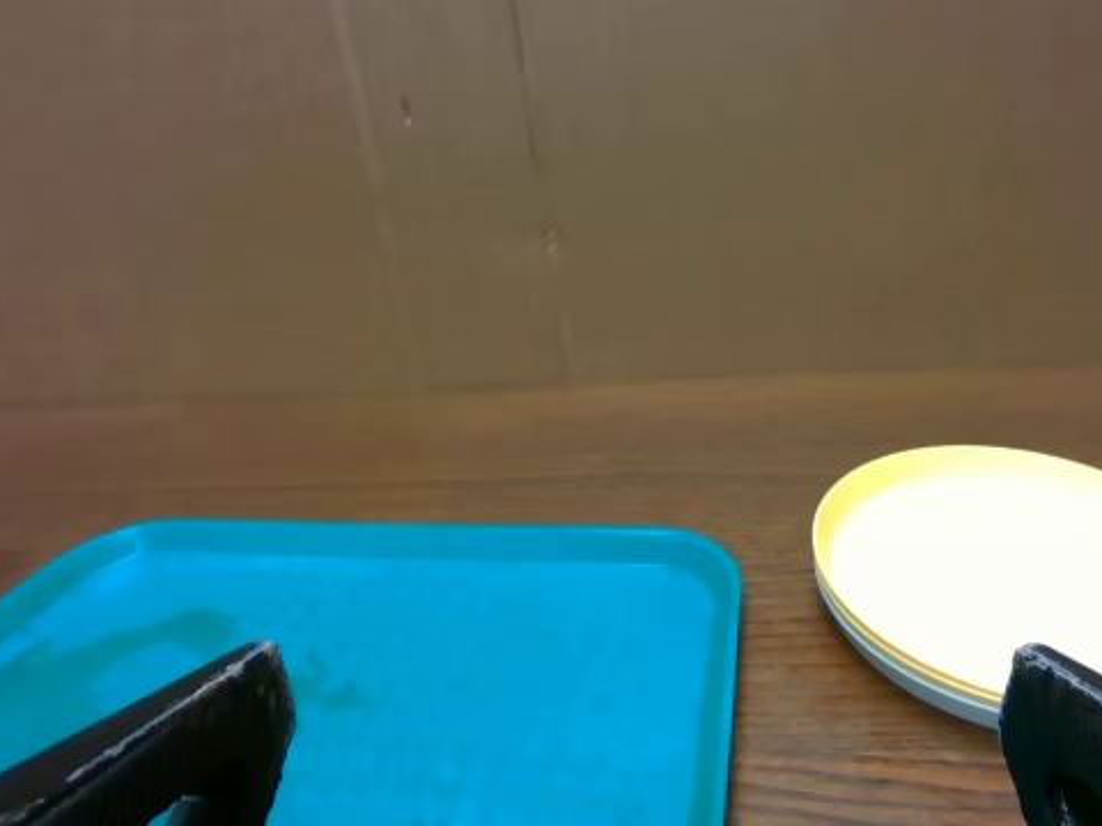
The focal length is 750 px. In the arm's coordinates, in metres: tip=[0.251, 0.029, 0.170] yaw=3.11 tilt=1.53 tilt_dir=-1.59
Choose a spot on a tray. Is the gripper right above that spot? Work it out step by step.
Tray: at (508, 655)
Where the gripper would land: below the picture
Offset right in the picture ≈ -0.086 m
Offset up in the picture ≈ 0.195 m
Picture right, in the arm's axes = (cos(yaw), sin(yaw)) = (cos(3.11), sin(3.11)) = (-1.000, 0.032)
Picture up, in the arm's axes = (-sin(yaw), cos(yaw)) = (-0.032, -1.000)
Move = offset right × picture right + offset up × picture up = -0.086 × (-1.000, 0.032) + 0.195 × (-0.032, -1.000) = (0.080, -0.198) m
New position = tip + move = (0.251, 0.029) + (0.080, -0.198) = (0.331, -0.169) m
Distance to move = √(0.080² + (-0.198)²) = 0.214 m
Lined up (within 0.02 m)? 0.214 ≥ 0.02, so no
